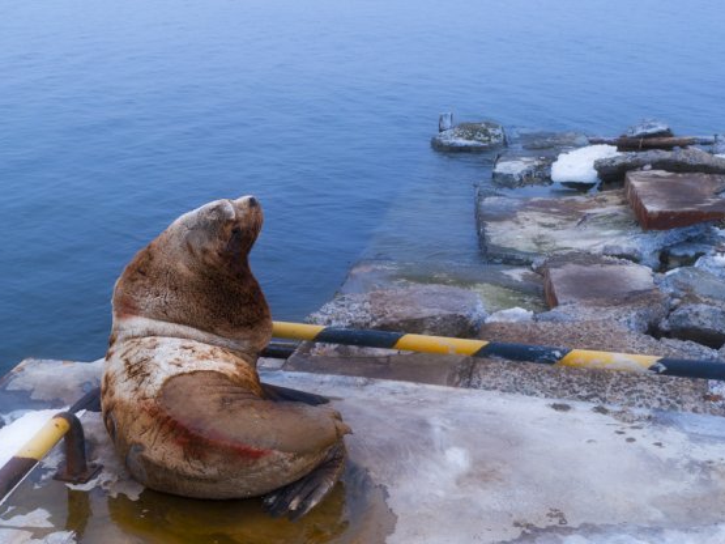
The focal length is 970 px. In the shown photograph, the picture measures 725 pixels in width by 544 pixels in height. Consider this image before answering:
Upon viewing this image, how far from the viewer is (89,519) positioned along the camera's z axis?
3.73 meters

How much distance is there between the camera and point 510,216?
13419mm

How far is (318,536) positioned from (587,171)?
13.2 m

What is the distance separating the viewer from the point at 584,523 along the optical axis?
3.88 m

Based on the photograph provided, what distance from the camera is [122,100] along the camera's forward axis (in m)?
22.2

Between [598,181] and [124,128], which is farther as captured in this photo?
[124,128]

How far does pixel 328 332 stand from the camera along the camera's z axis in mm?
4927

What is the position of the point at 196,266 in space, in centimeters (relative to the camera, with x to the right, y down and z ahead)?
(-75, -3, 435)

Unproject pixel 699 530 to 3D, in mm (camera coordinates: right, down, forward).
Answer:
(1279, 988, 3879)

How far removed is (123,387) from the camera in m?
4.00

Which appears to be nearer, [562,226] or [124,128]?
[562,226]

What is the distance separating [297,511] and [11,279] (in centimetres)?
884

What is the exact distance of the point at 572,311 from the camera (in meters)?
8.08

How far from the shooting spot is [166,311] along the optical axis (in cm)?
434

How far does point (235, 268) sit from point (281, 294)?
728cm

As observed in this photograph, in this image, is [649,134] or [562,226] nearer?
[562,226]

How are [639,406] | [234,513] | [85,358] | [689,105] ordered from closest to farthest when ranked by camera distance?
[234,513] → [639,406] → [85,358] → [689,105]

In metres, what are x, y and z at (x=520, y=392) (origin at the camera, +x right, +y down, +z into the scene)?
(0.86, 0.66, 5.44)

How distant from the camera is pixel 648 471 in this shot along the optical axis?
14.1 ft

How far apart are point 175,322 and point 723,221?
30.7 feet

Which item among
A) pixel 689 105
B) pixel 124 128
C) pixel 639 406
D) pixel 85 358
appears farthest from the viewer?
pixel 689 105

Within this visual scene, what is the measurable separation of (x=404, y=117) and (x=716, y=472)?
18977 millimetres

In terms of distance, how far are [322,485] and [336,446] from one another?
179mm
